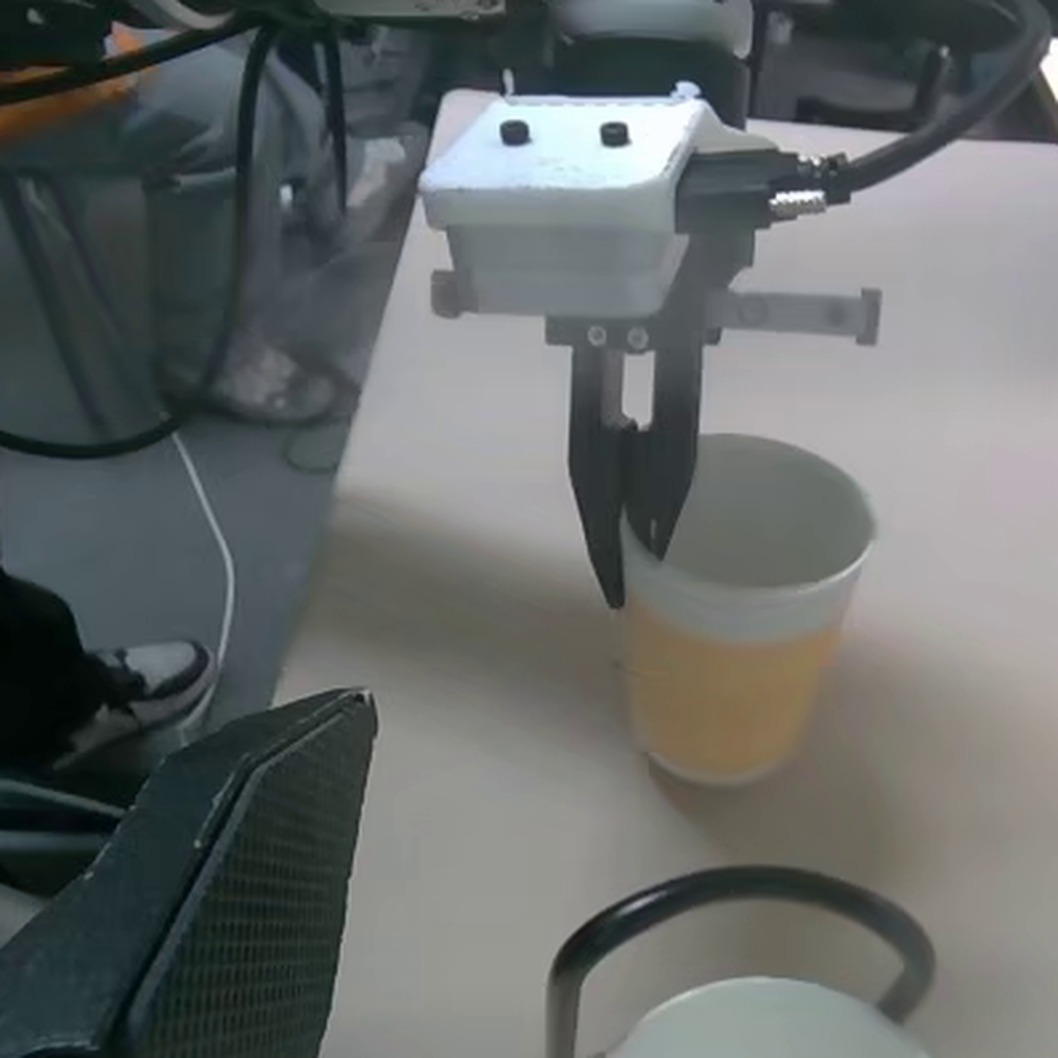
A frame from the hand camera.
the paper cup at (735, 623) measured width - 6.4cm
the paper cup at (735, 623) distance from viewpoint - 27.9cm
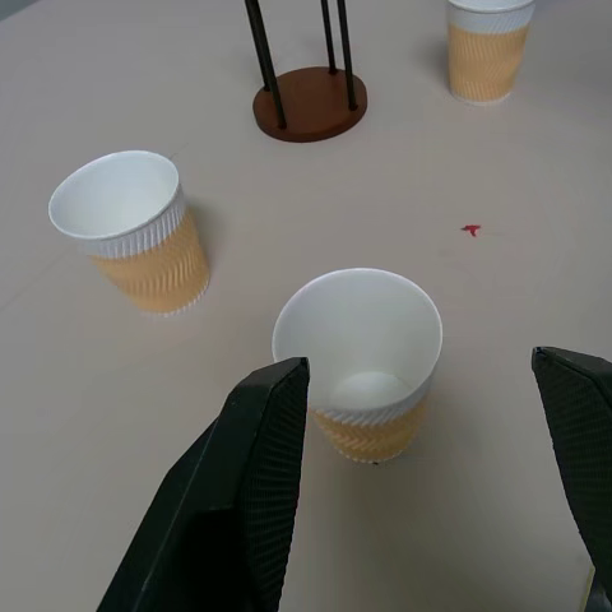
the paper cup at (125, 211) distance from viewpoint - 29.2cm
